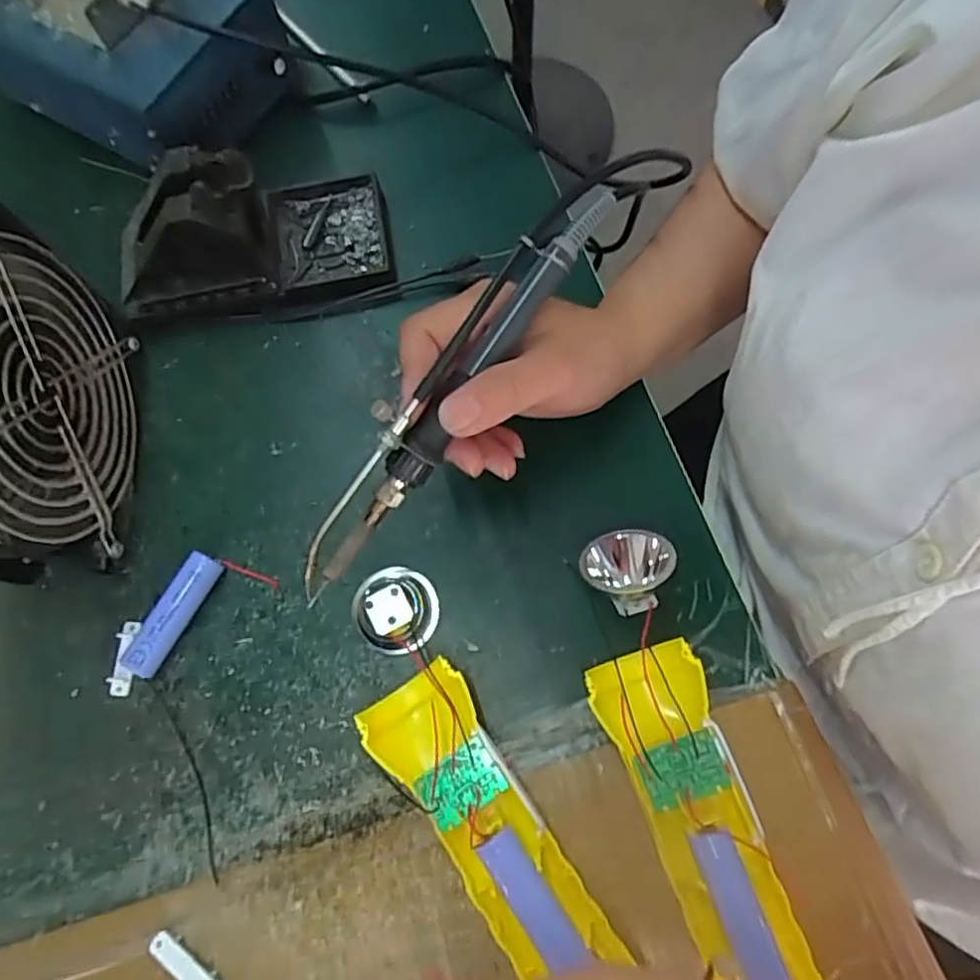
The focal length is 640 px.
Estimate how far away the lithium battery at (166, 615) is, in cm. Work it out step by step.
Edge pixels: (211, 557), (131, 673)
Real span across the view ≈ 7.0 cm
Apparent span = √((211 - 131)² + (673 - 557)²) = 141 px
Depth = focal length × real span / apparent span = 640 × 7.0 / 141 = 31.8 cm
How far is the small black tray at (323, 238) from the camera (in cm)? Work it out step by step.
Edge pixels: (277, 246), (389, 230)
Real span across the view ≈ 6.9 cm
Apparent span = √((389 - 277)² + (246 - 230)²) = 113 px
Depth = focal length × real span / apparent span = 640 × 6.9 / 113 = 39.1 cm
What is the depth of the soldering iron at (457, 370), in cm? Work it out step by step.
Edge pixels: (596, 186), (308, 601)
Real span across the view ≈ 20.9 cm
Apparent span = √((596 - 308)² + (601 - 186)²) = 505 px
Depth = focal length × real span / apparent span = 640 × 20.9 / 505 = 26.5 cm
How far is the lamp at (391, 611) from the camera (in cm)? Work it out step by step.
Edge pixels: (351, 610), (441, 610)
Real span across the view ≈ 4.4 cm
Apparent span = 441 - 351 = 90 px
Depth = focal length × real span / apparent span = 640 × 4.4 / 90 = 31.3 cm
